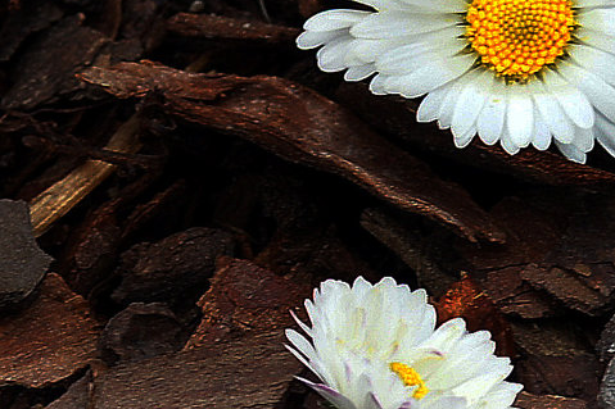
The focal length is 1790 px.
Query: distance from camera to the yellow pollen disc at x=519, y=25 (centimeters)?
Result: 13.9cm
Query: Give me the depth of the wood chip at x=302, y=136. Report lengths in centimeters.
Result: 14.4cm
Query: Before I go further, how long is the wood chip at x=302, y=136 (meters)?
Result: 0.036m
